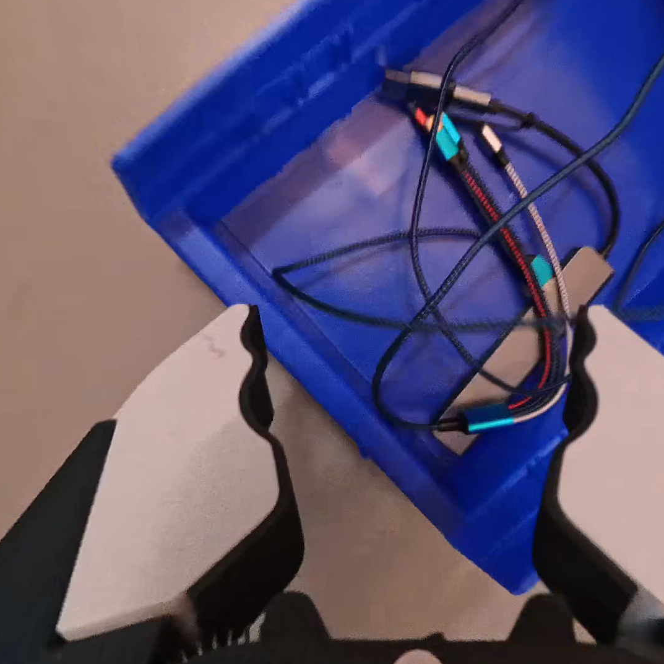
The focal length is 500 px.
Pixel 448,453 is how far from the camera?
approximately 278mm
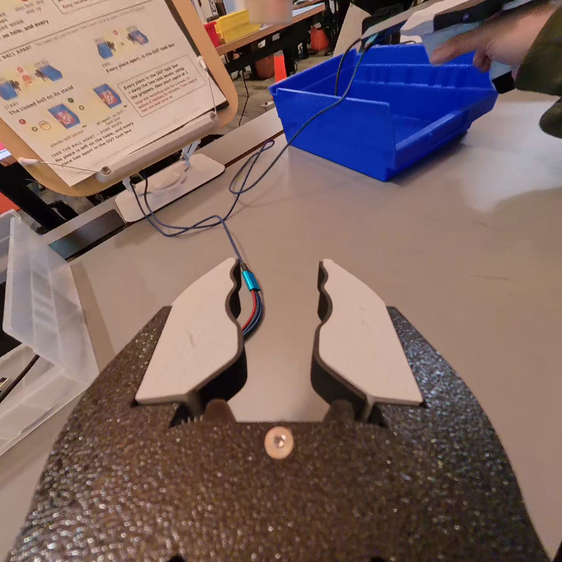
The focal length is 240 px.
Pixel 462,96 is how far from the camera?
approximately 367mm
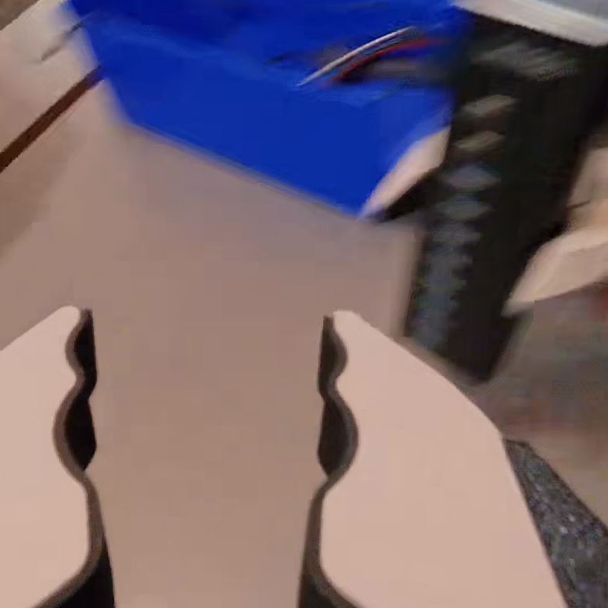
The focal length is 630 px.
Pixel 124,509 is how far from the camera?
approximately 327mm
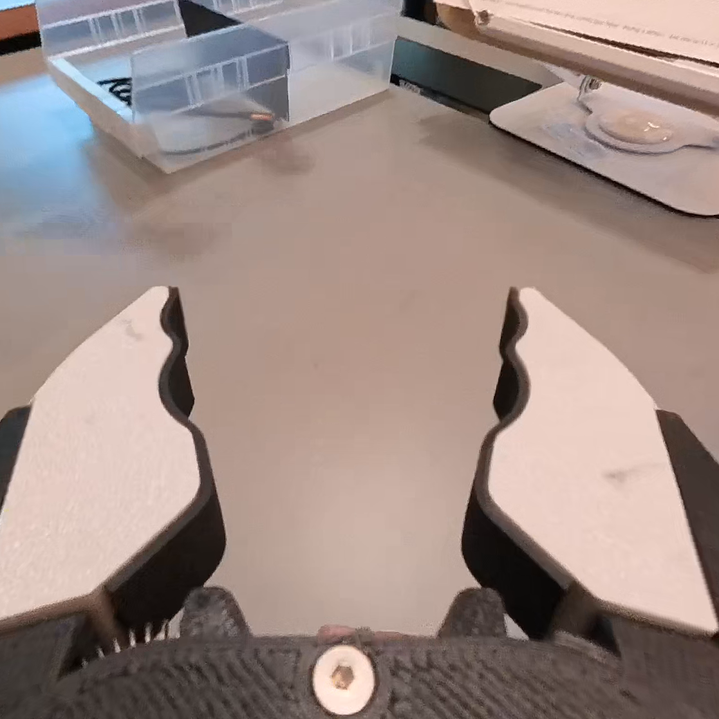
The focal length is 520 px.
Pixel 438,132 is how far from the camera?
approximately 478mm
